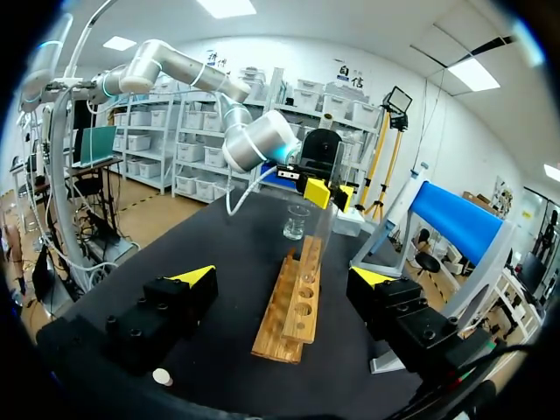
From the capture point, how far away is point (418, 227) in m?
2.230

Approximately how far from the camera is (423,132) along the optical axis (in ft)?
6.306

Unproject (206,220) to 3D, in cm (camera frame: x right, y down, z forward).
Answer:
(-22.9, 4.7, 51.0)

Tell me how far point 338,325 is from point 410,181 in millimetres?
305

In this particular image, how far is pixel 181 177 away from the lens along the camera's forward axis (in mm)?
2106

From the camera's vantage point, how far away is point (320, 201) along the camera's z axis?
0.202 m

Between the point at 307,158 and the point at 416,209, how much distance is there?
23.7 centimetres

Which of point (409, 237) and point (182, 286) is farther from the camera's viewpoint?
point (409, 237)

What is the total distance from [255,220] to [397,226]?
8.408ft

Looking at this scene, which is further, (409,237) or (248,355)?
(409,237)

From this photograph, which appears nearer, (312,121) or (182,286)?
(182,286)

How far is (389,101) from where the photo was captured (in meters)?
1.319

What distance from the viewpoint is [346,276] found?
0.398 meters

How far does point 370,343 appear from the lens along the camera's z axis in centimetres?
22.3

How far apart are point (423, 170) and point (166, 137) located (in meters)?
2.693

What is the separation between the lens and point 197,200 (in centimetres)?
235.2

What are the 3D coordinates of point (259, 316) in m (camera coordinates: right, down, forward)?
(-0.040, 0.183, 0.262)
